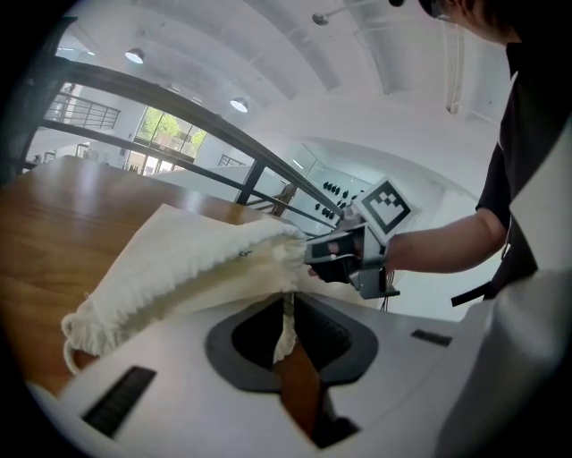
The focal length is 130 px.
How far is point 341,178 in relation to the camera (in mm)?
3966

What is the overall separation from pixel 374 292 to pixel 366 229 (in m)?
0.094

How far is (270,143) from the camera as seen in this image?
3.582m

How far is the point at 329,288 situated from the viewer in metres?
0.311

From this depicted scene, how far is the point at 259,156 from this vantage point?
62.4 cm

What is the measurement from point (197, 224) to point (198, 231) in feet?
0.093

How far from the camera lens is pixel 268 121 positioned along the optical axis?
11.621 feet

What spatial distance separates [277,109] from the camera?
11.083 feet

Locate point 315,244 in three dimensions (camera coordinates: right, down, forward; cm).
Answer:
(3.8, 2.4, 17.6)

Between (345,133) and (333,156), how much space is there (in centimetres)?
199.4

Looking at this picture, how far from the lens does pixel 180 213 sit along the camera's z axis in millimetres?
238

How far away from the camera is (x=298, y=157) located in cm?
379.2

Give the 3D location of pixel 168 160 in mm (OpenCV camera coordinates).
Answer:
(-470, -264, 400)

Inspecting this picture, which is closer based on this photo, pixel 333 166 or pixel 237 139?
pixel 237 139

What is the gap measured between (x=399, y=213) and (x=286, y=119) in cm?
412.0

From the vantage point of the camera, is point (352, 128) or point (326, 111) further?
point (326, 111)
